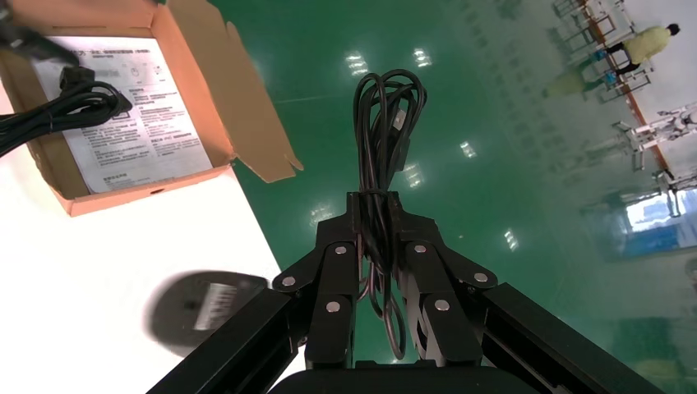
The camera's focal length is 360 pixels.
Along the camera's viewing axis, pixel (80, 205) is 36.9 cm out.
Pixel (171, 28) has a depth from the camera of 48.8 cm.
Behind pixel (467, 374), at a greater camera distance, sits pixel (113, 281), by 33.7 cm.
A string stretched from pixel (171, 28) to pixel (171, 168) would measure 19.4 cm.
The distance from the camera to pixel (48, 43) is 43.1 cm.
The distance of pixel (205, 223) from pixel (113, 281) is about 12.8 cm.
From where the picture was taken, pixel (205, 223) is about 49.4 cm away.
